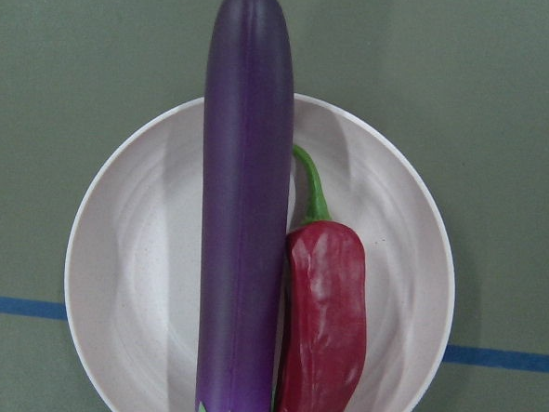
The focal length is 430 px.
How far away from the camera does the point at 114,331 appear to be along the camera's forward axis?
245mm

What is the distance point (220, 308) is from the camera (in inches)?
7.63

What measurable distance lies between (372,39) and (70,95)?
0.180m

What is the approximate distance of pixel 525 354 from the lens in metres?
0.232

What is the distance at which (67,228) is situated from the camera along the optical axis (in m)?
0.263

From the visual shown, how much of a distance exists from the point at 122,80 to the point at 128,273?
4.46 inches

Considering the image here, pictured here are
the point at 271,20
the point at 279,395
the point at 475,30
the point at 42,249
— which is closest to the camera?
the point at 271,20

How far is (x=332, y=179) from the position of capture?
0.236m

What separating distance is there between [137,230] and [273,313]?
0.098 metres

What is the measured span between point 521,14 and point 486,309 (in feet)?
0.525

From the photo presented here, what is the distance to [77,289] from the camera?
234 mm

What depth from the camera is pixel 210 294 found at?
19.6cm

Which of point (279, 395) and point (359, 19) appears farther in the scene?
point (359, 19)

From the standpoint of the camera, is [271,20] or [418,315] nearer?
[271,20]

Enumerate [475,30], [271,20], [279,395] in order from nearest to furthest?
1. [271,20]
2. [279,395]
3. [475,30]

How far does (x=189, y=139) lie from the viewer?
0.771 ft

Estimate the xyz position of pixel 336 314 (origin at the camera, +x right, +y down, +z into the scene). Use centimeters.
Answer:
(2.9, 5.0, 19.9)

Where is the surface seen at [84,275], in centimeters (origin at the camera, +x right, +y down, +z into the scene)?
(-10.3, 3.8, 23.6)

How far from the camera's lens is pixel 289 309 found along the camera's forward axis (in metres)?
0.210

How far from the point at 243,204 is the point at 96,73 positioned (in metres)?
0.141

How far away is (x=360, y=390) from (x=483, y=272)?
0.092 metres

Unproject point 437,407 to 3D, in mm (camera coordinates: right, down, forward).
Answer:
(91, 113, 239)
